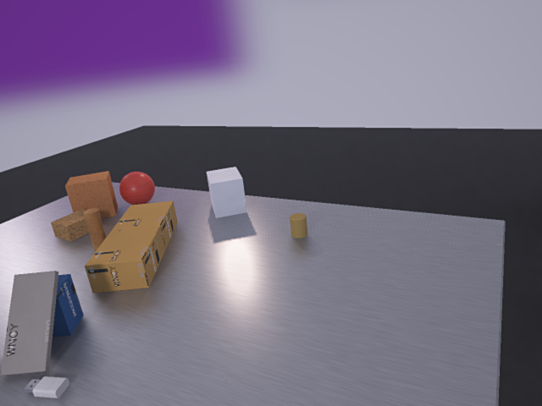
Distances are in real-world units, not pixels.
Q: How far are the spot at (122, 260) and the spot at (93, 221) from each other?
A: ~14 cm
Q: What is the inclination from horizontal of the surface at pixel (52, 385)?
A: ~0 deg
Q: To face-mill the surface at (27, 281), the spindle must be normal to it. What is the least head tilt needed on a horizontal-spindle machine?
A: ~43 deg
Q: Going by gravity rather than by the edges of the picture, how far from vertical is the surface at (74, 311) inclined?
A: ~0 deg
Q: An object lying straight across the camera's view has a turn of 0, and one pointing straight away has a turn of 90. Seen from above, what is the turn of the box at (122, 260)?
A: ~89 deg
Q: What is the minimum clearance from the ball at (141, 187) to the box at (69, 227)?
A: ~7 cm
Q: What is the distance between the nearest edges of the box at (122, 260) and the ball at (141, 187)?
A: ~8 cm
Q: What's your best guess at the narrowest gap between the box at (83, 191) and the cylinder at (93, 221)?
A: ~13 cm
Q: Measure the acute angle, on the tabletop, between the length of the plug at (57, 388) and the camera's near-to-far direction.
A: ~77 deg
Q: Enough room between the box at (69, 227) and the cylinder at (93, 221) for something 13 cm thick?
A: no
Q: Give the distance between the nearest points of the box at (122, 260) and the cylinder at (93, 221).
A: ~2 cm
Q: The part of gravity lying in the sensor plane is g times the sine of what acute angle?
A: ~68 deg
